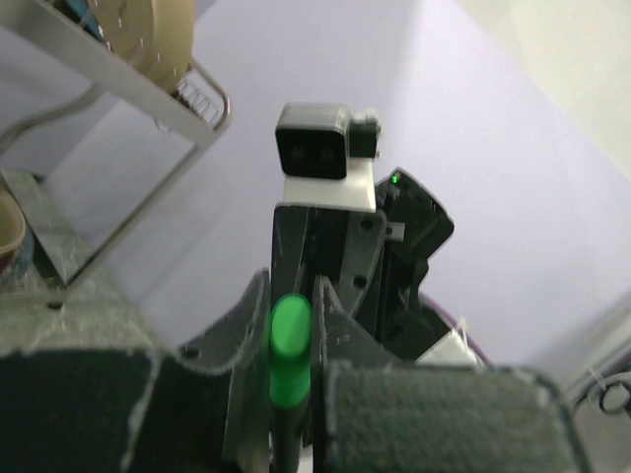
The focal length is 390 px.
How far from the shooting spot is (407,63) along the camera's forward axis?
0.729m

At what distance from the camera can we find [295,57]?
2.519 ft

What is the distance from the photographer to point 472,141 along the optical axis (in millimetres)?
704

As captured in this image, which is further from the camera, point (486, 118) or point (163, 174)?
point (163, 174)

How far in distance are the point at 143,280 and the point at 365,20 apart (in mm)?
689

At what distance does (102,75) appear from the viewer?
0.333 metres

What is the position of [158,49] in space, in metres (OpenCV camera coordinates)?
(-0.156, -0.190, 0.383)

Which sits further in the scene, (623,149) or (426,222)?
(623,149)

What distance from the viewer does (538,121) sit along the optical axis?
68.5cm

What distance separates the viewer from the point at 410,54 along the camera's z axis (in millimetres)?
729

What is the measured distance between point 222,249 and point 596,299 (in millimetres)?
689

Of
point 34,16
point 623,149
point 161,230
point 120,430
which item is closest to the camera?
point 120,430

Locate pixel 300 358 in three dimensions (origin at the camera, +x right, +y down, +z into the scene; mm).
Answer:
(-4, 37, 120)

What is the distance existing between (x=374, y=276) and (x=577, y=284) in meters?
0.629

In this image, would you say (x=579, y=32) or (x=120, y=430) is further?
(x=579, y=32)

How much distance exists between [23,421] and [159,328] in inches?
32.18

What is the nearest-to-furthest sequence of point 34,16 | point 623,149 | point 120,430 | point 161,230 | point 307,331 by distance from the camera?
1. point 120,430
2. point 307,331
3. point 34,16
4. point 623,149
5. point 161,230

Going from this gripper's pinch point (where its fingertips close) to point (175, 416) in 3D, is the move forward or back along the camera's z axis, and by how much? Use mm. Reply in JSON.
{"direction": "back", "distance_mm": 104}

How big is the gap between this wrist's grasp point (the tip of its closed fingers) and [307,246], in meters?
0.065

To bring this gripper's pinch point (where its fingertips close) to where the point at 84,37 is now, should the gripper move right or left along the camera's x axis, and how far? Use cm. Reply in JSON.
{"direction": "left", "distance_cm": 17.3}

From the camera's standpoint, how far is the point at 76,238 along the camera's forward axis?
762mm

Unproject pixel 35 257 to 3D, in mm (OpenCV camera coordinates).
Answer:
(-418, 28, 574)

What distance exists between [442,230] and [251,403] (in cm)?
26.5

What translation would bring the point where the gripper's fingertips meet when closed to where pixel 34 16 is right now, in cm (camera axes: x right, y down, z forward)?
(-18.2, -16.8, 10.8)

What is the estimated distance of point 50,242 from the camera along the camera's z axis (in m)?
0.688

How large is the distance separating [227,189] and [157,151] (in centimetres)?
18.1

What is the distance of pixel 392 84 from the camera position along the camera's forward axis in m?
0.733
